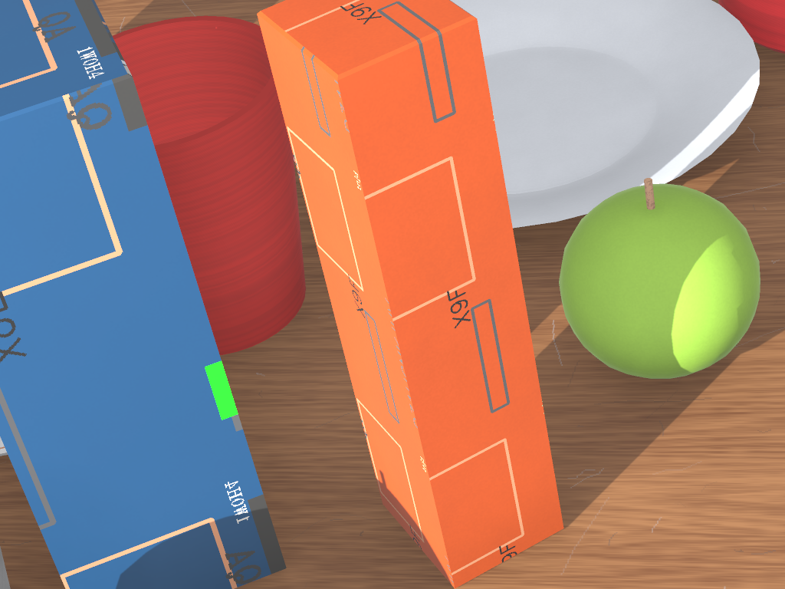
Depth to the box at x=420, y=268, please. 17.3 inches.
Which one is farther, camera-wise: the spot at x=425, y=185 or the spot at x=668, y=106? The spot at x=668, y=106.
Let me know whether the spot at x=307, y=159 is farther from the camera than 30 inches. No.
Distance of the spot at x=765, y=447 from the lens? 20.8 inches.
